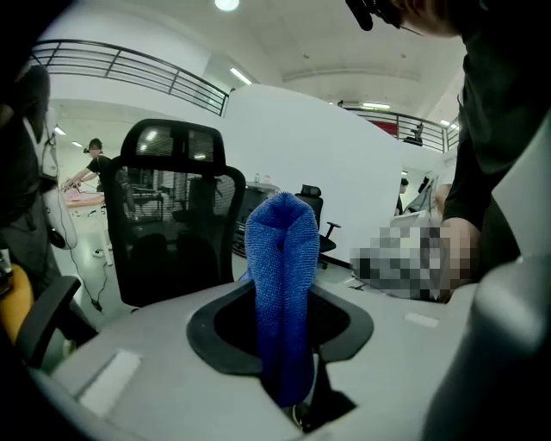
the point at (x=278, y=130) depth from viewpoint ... 2188 mm.
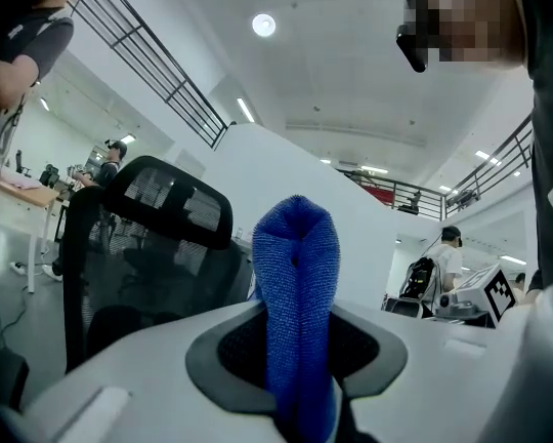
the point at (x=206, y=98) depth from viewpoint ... 2987 mm.
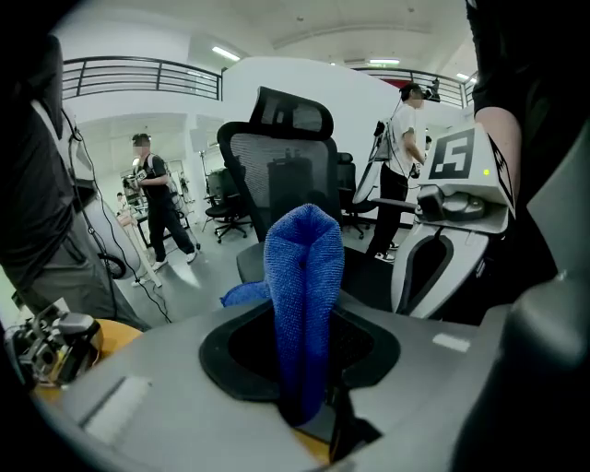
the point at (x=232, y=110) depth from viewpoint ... 2411 mm.
